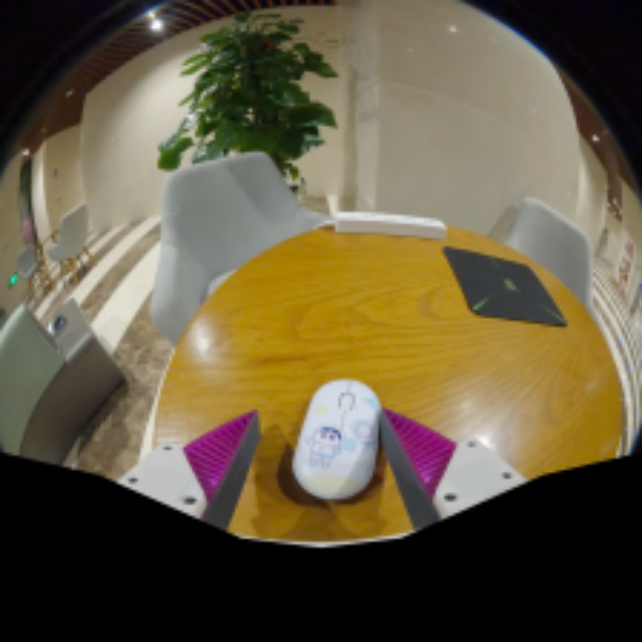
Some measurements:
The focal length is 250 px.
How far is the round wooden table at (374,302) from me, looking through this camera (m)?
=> 0.316 m.
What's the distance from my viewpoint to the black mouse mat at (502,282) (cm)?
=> I'd estimate 36.0 cm.
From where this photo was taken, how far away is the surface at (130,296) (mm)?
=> Around 1618 mm.
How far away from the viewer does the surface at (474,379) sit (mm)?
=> I'd estimate 225 mm.
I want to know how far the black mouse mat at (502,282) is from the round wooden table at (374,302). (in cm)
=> Looks like 26.7 cm.
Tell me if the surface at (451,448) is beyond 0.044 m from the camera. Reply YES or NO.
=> YES
